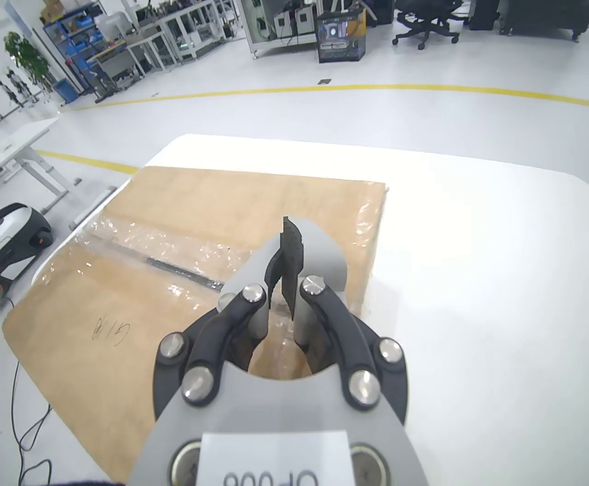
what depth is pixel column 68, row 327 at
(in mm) 175 millimetres
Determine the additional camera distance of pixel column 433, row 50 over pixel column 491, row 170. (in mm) 1699 millimetres
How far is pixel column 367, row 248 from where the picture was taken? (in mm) 149 millimetres
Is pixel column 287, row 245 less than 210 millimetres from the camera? yep
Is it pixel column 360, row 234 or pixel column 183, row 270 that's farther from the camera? pixel column 183, row 270
